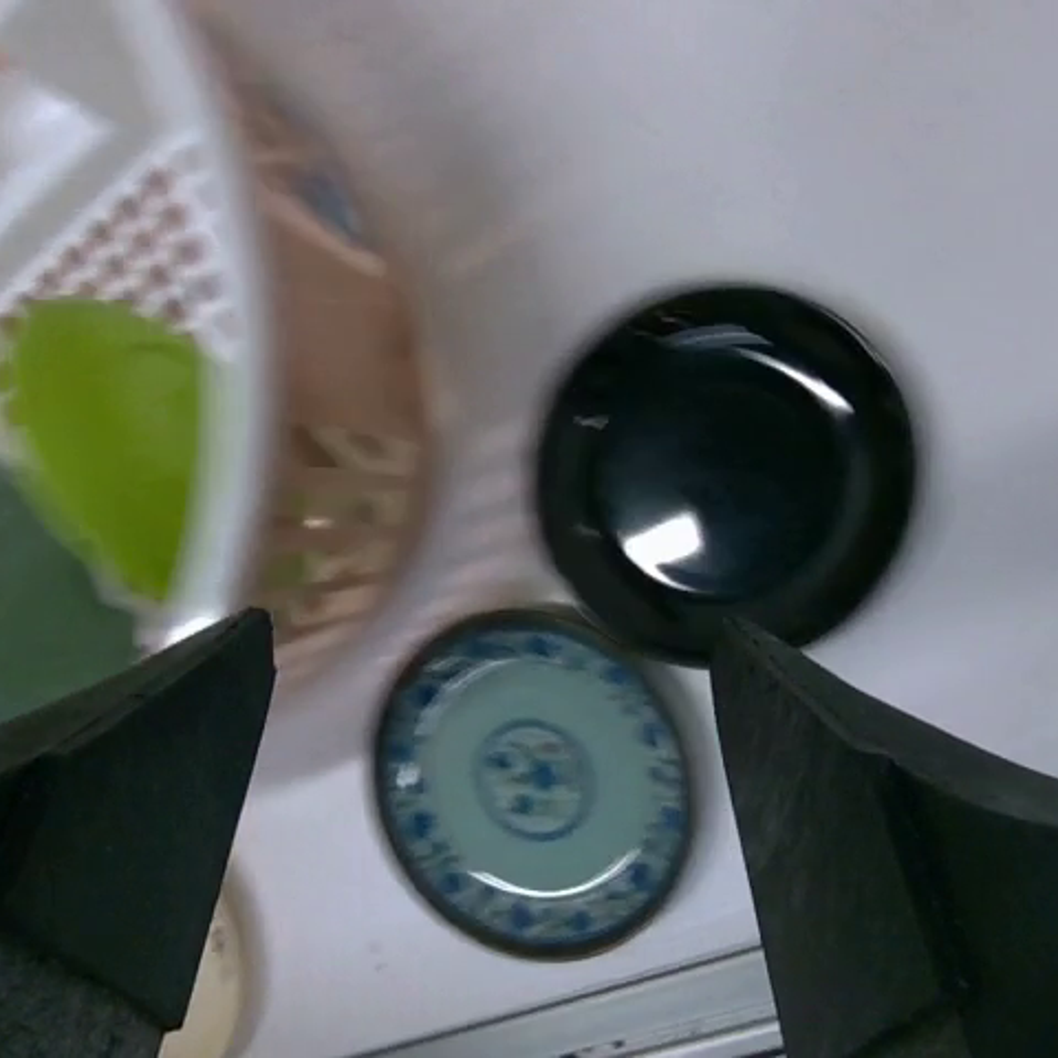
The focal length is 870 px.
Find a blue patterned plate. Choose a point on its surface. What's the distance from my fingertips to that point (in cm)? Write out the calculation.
Where the fingertips would meet: at (487, 634), depth ≈ 14.9 cm
Blue patterned plate: at (530, 754), depth ≈ 37.8 cm
Ahead = object depth - fingertip depth = 37.8 - 14.9 = 22.9 cm
Right of the fingertips ≈ 0.9 cm
Down from the fingertips ≈ 8.2 cm
Total distance = √(ahead² + right² + down²) = √(22.9² + 0.9² + 8.2²) = 24.3 cm
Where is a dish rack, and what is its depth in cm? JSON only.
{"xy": [5, 155], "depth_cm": 46.4}
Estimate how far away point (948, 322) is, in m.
0.318
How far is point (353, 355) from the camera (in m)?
0.317
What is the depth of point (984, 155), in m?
0.313
